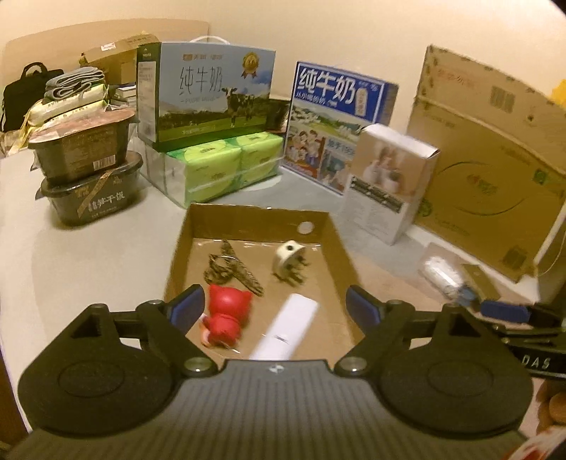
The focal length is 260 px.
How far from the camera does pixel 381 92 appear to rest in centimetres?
44.0

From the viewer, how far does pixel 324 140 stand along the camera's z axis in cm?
56.8

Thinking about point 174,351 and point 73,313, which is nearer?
point 174,351

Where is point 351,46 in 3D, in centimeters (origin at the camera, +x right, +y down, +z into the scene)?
(34.4, -81.5, 97.7)

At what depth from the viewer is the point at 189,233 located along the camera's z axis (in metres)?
0.365

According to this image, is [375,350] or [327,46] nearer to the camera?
[375,350]

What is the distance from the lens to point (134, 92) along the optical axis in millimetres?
916

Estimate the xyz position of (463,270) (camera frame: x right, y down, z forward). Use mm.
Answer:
(324, 79, 370)

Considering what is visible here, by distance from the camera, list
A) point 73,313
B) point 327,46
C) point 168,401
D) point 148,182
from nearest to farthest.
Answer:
point 168,401
point 73,313
point 148,182
point 327,46

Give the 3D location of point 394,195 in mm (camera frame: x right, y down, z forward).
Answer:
(204, -51, 426)

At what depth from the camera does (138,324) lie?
81 millimetres

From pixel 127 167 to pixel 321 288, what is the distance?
0.375 m

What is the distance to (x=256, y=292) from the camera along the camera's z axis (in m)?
0.331

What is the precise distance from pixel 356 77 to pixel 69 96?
955mm

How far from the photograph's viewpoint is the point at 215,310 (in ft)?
0.864

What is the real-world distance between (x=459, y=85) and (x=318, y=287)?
469mm

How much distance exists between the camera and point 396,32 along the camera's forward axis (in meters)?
0.818

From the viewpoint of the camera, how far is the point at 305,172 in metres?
0.635

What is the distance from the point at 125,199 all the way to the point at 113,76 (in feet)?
2.939

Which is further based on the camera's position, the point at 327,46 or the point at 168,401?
the point at 327,46

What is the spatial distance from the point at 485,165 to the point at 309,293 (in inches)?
16.72

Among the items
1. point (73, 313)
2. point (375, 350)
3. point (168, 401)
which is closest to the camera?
point (168, 401)

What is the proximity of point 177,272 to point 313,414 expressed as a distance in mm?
273
